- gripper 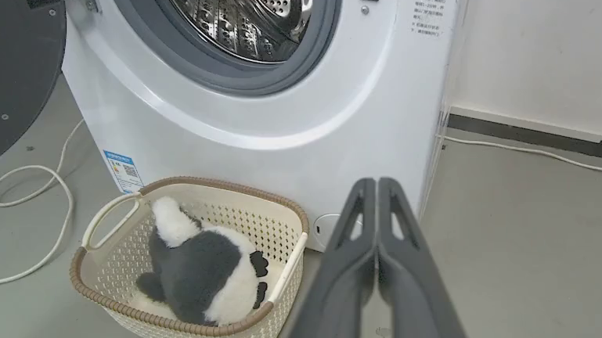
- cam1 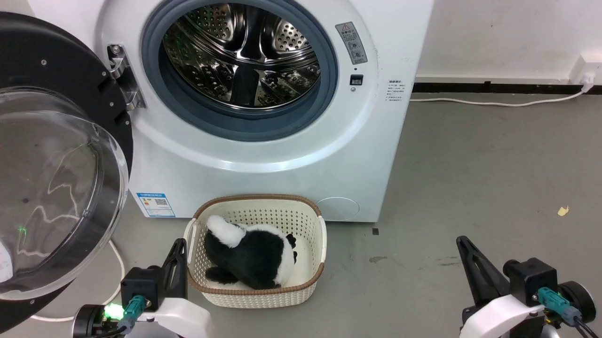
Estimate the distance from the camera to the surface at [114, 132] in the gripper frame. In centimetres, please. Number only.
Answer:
72.9
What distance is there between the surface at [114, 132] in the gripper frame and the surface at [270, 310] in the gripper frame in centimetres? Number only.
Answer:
44.2
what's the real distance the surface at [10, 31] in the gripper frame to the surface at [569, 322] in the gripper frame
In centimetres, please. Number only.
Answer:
91.2
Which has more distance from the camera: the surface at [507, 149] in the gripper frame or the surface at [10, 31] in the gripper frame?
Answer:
surface at [507, 149] in the gripper frame
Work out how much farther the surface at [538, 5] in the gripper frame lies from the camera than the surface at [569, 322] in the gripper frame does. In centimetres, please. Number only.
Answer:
17.1
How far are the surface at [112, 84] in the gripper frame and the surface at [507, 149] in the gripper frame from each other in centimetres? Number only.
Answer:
88.1
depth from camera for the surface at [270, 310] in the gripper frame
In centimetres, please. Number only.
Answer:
49.5
